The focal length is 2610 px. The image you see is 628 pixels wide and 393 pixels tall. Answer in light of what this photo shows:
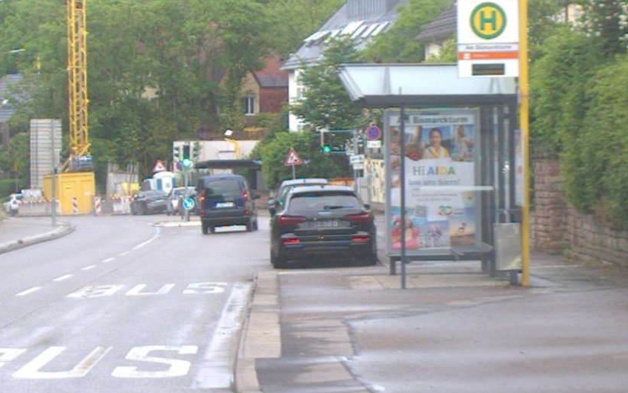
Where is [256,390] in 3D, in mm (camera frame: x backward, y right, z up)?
(-18549, -409, -1369)

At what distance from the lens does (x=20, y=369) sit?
20.6 meters

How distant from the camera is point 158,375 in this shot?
781 inches

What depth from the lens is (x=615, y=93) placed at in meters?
37.3

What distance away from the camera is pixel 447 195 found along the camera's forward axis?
119 feet

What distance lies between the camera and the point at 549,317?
76.8 ft

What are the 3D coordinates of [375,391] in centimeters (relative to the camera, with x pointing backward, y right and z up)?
(-1764, 42, -131)

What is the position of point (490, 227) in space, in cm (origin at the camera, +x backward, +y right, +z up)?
(-3636, 244, -42)

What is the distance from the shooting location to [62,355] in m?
22.3

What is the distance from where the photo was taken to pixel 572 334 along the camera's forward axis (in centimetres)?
2129

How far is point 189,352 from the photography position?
22.4 m

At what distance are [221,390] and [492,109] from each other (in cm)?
1794

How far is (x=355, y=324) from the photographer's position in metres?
23.1
